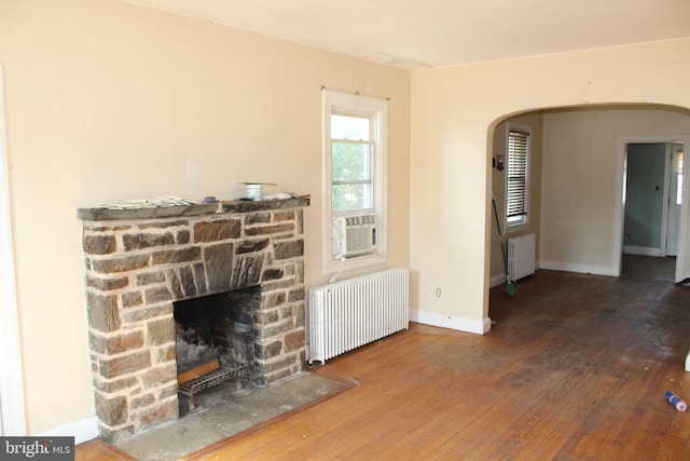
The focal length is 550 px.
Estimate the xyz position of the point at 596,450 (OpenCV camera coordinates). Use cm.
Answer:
(153, 133, 331)

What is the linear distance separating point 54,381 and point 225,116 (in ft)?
6.86

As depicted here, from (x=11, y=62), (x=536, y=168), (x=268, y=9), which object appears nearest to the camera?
(x=11, y=62)

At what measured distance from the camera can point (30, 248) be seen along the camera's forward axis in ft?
10.2

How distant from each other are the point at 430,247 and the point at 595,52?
8.06ft

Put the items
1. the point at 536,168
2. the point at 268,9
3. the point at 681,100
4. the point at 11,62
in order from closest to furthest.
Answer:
1. the point at 11,62
2. the point at 268,9
3. the point at 681,100
4. the point at 536,168

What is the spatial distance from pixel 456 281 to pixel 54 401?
3.92 metres

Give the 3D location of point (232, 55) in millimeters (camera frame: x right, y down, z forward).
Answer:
(-836, -1296, 4055)

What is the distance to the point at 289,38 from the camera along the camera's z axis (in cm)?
443

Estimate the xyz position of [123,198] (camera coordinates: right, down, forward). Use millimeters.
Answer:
(-1399, -204, 3449)

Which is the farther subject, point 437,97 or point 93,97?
point 437,97

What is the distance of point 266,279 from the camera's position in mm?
4180

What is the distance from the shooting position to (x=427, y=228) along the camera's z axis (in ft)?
19.6

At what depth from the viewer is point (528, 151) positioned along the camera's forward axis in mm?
8750

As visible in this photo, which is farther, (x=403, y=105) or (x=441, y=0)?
(x=403, y=105)

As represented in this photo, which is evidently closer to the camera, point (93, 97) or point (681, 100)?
point (93, 97)

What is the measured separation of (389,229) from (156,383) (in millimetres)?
2991

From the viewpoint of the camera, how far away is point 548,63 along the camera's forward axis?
5035 mm

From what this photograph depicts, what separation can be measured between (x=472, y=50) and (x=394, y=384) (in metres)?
2.97

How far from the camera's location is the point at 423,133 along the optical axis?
5.88 meters

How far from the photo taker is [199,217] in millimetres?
3617

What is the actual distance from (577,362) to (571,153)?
5.04 metres

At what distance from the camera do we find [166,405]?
141 inches
